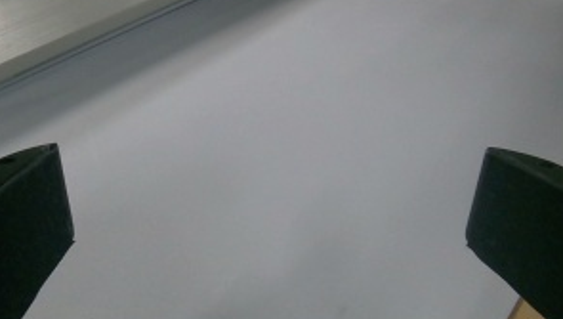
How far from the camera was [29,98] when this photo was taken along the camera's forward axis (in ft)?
0.691

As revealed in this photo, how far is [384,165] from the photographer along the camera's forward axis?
20.5cm

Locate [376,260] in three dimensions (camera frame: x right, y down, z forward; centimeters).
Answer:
(3.8, 4.1, 16.9)

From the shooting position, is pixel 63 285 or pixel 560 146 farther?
pixel 560 146

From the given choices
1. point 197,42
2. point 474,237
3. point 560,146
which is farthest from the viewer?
point 197,42

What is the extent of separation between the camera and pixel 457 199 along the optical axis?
19.5 centimetres

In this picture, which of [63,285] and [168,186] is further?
[168,186]

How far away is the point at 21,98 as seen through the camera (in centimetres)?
21.0

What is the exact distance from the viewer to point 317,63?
25.5cm

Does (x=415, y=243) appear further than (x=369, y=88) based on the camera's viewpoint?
No

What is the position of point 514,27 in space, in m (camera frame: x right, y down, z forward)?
(0.158, -0.090, 0.302)

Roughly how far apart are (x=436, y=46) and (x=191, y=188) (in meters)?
0.188

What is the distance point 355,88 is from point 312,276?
0.122 m

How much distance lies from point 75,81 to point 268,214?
0.449 ft

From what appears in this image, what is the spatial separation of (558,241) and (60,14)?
26.5cm

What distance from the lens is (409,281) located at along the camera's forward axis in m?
0.165

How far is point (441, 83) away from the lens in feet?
0.832

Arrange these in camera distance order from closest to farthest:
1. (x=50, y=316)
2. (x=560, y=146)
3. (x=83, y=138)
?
(x=50, y=316), (x=83, y=138), (x=560, y=146)

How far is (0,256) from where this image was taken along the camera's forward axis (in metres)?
0.067

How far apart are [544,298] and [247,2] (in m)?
0.265

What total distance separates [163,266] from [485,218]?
0.113 meters

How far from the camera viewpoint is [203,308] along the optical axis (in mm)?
147

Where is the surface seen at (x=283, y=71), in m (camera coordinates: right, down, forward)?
(0.000, -0.051, 0.246)
